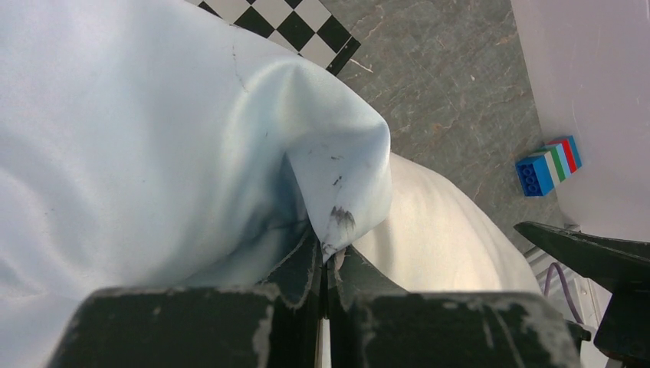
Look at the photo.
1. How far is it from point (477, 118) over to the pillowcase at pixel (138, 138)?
That's roughly 53.6 cm.
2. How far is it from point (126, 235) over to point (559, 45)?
That's roughly 73.2 cm.
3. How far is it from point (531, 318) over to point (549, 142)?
That's roughly 72.3 cm.
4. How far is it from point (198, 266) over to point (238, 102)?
That's roughly 8.5 cm.
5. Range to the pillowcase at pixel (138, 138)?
I'd say 16.1 cm.
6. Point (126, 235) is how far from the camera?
Estimated at 16.1 cm.
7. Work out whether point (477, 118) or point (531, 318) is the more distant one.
Point (477, 118), by depth.
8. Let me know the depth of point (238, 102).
Its depth is about 15.7 cm.
